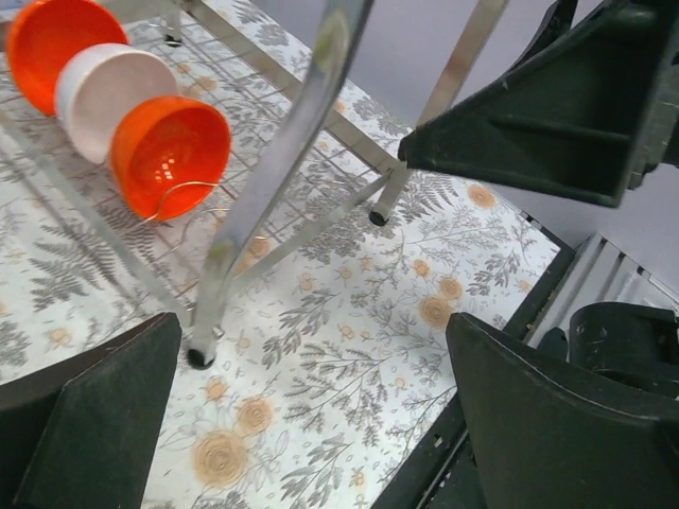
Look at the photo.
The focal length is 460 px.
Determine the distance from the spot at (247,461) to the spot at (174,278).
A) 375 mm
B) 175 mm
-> B
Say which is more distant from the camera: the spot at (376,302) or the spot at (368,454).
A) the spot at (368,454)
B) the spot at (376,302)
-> B
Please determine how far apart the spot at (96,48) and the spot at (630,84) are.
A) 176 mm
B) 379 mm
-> B
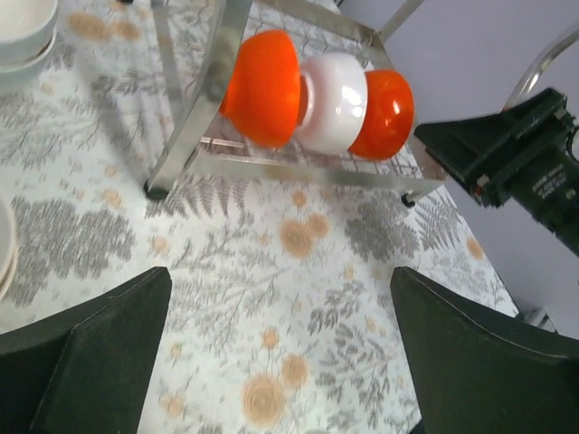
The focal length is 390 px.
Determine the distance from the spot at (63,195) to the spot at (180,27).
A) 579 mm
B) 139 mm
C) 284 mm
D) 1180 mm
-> C
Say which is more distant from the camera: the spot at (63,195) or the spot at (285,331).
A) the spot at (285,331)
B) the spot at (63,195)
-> A
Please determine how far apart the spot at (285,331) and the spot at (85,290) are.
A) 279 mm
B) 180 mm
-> B
